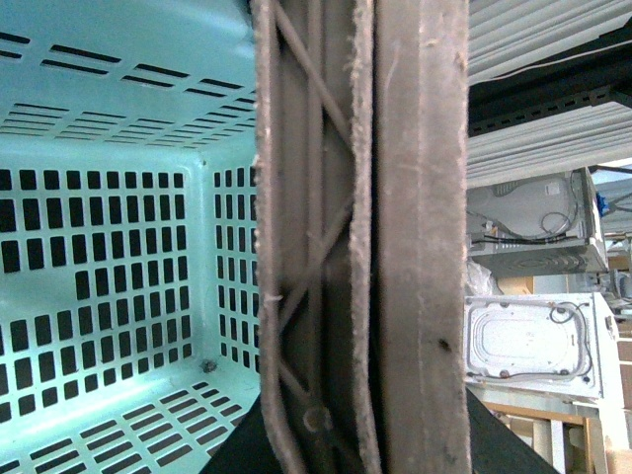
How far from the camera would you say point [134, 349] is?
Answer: approximately 0.320 m
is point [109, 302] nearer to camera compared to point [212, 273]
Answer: yes
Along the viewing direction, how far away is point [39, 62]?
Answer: approximately 0.138 m
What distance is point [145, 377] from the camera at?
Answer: approximately 0.324 m
